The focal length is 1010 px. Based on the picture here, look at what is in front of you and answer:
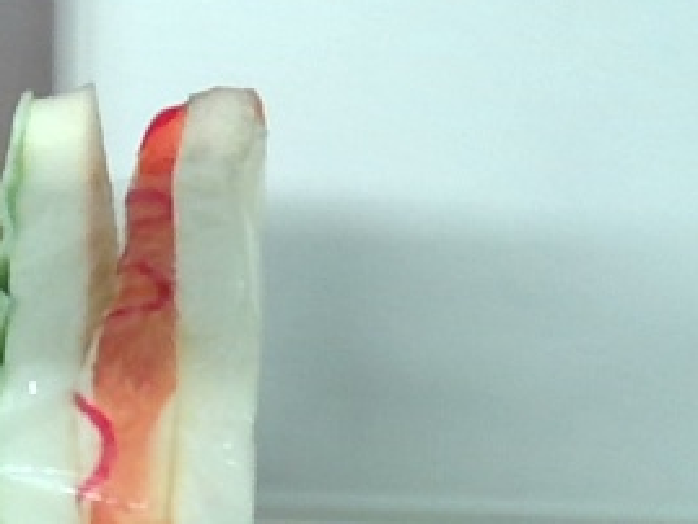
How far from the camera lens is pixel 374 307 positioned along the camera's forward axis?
0.410 meters

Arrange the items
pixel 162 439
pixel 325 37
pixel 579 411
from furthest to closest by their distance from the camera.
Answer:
pixel 579 411
pixel 325 37
pixel 162 439

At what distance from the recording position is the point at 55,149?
0.130 m

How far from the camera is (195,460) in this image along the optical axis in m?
0.116

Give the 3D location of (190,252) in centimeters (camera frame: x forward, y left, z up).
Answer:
(12.5, 2.0, 0.1)

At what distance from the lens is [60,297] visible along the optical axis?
0.394 ft

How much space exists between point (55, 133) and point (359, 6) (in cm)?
26.4

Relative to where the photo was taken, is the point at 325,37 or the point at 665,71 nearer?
the point at 325,37

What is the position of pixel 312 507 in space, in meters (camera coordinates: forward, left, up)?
(0.426, 0.016, -0.104)

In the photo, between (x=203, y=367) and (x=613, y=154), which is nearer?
(x=203, y=367)

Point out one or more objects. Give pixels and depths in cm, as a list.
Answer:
- sandwich [81,504]: 11.1 cm

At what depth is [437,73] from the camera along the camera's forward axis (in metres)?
0.392

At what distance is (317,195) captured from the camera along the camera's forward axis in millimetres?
395

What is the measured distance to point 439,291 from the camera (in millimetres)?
413

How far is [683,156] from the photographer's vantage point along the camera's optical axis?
0.416 m

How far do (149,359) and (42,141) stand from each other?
35 millimetres

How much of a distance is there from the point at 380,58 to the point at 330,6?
0.088 ft

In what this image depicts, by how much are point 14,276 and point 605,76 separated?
0.322 meters
